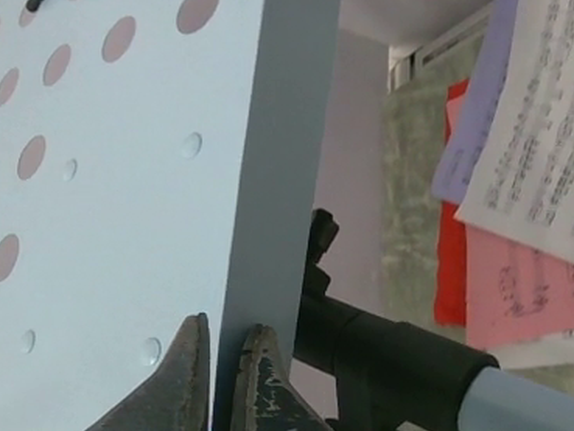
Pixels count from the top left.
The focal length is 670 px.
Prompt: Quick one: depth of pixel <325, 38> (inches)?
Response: Its depth is about 6.3in.

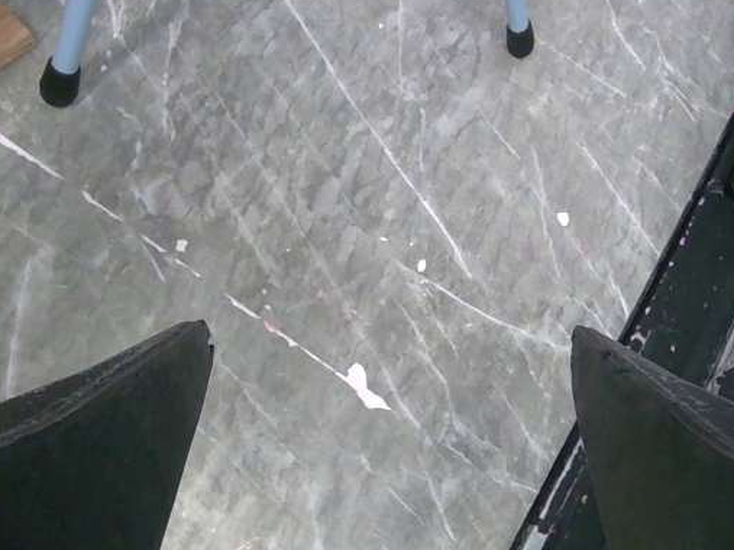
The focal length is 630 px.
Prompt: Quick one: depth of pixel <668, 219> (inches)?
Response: Its depth is about 16.9in.

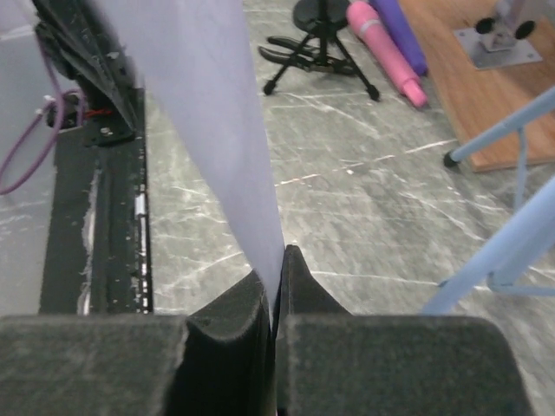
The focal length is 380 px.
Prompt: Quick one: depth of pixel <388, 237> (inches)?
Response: Its depth is about 16.4in.

